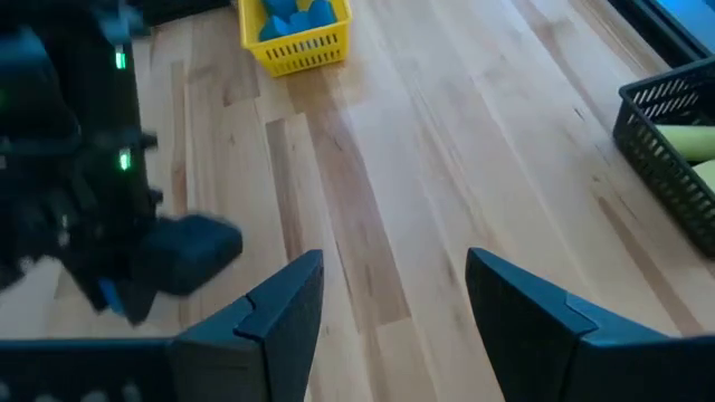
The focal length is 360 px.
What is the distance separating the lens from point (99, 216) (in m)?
0.213

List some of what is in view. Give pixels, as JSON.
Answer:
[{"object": "yellow bin", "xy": [293, 31]}]

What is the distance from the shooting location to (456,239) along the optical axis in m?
0.305

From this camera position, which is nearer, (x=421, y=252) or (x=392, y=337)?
(x=392, y=337)

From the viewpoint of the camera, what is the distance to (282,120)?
38.6 centimetres

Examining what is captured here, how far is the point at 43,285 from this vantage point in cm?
32.7

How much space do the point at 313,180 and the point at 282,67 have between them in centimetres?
14.4

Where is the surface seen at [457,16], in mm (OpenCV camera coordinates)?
(108, -220, 428)

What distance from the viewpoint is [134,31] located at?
0.220 metres

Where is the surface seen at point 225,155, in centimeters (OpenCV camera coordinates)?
(-14.4, -4.7, 37.2)

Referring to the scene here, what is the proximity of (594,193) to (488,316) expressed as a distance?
0.279m

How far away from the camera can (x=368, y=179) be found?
0.341 m

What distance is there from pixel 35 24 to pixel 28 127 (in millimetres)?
47

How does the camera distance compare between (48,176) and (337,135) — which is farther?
(337,135)

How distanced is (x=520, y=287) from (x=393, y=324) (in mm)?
217

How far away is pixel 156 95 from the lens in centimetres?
42.4

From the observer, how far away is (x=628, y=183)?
31.0 centimetres

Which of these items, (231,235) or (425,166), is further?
(425,166)
